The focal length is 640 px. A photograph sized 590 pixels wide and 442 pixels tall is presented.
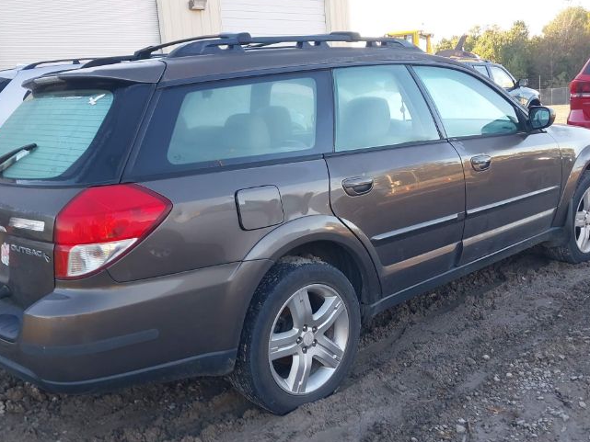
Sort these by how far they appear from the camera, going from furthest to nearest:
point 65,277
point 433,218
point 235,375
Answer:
point 433,218 > point 235,375 > point 65,277

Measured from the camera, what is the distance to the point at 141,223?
2.55 metres

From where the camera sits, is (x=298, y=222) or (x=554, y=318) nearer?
(x=298, y=222)

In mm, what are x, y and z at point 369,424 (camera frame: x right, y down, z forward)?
(354, 967, 3035)

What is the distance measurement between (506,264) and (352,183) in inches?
97.6

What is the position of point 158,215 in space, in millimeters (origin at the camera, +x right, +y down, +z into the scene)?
(-556, -22, 2587)

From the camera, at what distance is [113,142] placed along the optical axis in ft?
8.76

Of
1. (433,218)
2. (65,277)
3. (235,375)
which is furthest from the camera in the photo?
(433,218)

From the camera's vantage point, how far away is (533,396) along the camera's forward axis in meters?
3.23

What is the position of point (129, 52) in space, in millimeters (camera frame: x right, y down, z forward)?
(-3563, -3619, 13695)

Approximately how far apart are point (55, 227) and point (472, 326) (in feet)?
8.85

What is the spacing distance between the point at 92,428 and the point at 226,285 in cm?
105

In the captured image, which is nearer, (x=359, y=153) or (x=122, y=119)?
(x=122, y=119)

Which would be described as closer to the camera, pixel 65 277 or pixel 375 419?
pixel 65 277

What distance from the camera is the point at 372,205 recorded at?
11.0 ft

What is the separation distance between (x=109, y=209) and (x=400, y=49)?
91.5 inches

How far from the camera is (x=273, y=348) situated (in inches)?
118

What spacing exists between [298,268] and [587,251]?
124 inches

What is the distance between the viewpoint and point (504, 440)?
9.43 feet

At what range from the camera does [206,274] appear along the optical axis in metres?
2.71

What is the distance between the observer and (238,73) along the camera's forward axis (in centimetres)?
312

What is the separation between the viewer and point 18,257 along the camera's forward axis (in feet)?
8.77

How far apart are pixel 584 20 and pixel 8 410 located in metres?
46.3
